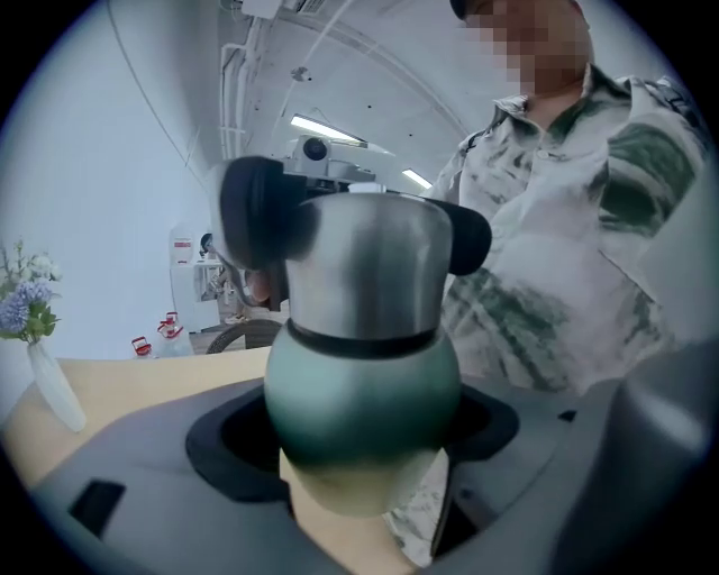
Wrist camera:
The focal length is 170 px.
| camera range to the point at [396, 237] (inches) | 2.2 |
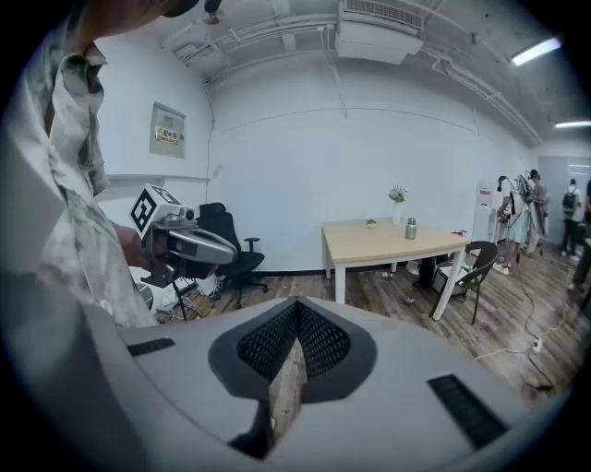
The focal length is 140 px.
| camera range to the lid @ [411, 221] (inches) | 31.7 |
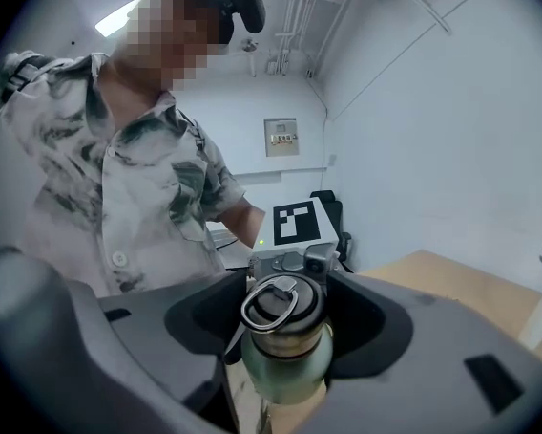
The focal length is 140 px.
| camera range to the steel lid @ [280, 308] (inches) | 2.9 |
